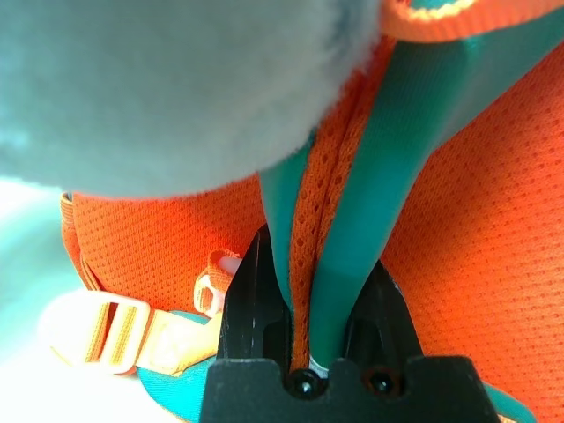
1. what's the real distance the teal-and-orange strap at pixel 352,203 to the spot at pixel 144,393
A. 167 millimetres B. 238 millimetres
A
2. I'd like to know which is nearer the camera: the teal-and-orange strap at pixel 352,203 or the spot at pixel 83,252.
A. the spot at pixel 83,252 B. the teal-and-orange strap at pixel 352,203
B
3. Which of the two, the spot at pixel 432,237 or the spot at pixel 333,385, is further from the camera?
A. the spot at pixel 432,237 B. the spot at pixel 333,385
A
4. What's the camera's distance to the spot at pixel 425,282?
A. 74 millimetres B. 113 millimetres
B
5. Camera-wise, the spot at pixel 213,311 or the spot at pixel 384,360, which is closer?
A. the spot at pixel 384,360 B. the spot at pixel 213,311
A
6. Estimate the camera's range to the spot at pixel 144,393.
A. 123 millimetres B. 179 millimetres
B
